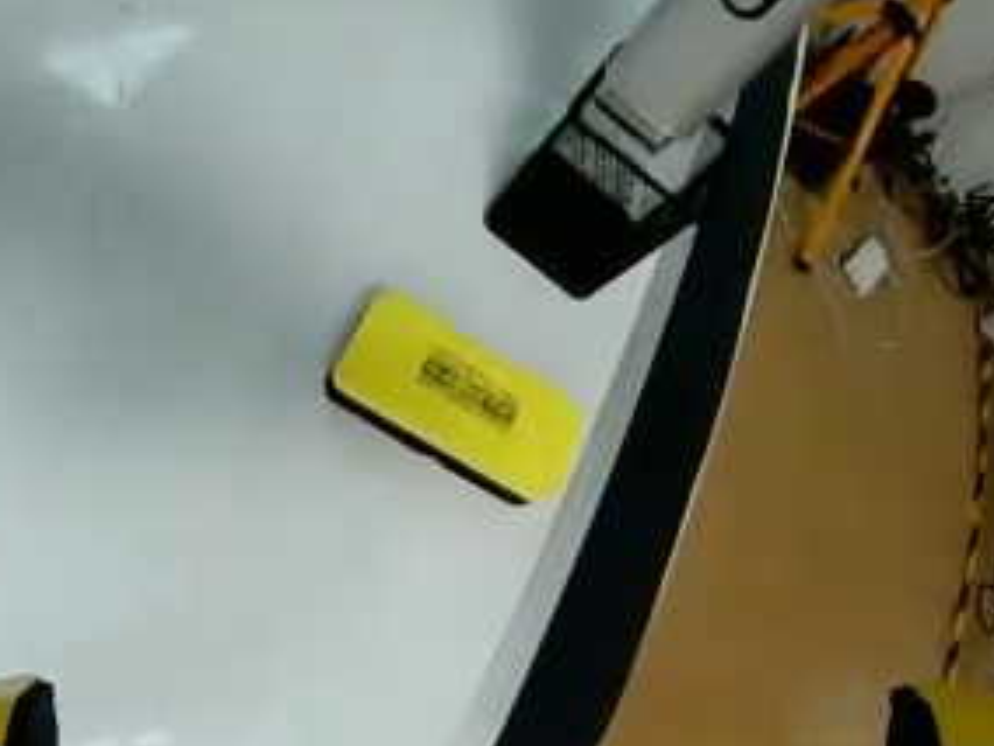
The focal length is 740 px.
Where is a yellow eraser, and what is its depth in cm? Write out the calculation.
Position in the image: (411, 376)
Edge pixels: (353, 337), (569, 467)
Size in the image = √((569 − 353)² + (467 − 337)²) = 252 px
Real size ≈ 10.9 cm
Depth = focal length × real size ÷ size in the image = 740 × 10.9 ÷ 252 = 32.0 cm
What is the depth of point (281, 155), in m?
0.344
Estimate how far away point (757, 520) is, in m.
1.429
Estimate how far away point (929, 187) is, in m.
2.171
